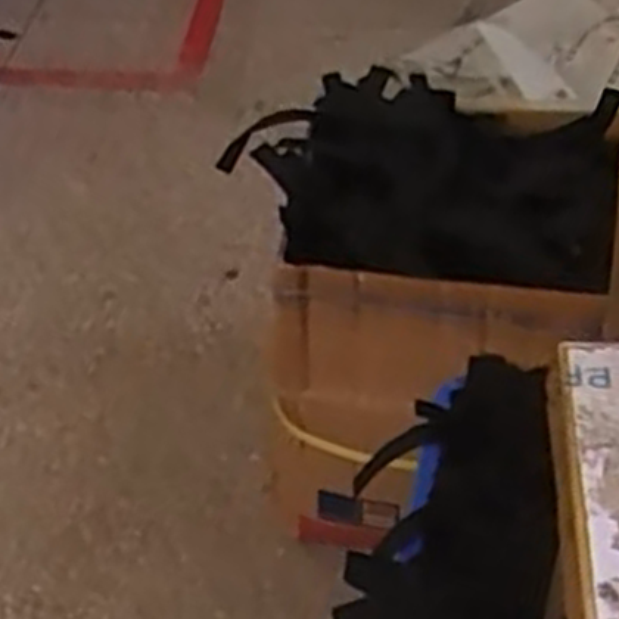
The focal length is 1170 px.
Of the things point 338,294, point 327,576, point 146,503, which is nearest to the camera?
point 338,294

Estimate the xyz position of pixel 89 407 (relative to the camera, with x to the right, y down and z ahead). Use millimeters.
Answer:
(-287, 128, 1526)

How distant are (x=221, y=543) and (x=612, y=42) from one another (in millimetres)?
1234

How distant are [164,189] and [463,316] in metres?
0.906

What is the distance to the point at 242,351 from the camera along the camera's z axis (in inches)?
63.27

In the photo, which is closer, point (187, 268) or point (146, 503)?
point (146, 503)

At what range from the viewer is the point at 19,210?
1.866 meters

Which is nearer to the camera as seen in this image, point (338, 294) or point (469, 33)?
point (338, 294)

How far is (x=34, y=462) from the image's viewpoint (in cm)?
145.7

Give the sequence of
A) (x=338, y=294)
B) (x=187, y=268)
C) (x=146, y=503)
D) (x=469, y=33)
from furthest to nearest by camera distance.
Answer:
(x=469, y=33), (x=187, y=268), (x=146, y=503), (x=338, y=294)

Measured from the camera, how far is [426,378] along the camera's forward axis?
1.154 metres

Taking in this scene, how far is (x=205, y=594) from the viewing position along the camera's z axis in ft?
4.285

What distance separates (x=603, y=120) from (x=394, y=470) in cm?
45.8

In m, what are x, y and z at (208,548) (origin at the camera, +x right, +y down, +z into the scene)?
(-0.117, 0.278, 1.350)

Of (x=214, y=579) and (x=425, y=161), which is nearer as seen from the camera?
(x=425, y=161)

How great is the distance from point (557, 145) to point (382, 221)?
27.4cm

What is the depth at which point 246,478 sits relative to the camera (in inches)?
56.07

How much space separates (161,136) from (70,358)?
0.528 metres

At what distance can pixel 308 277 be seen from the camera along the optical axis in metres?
1.112

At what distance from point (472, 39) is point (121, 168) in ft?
2.157

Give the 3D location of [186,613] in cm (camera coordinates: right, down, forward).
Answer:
(-13.7, 33.9, 129.2)

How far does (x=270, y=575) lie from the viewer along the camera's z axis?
1314 millimetres

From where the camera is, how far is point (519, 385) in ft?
3.552
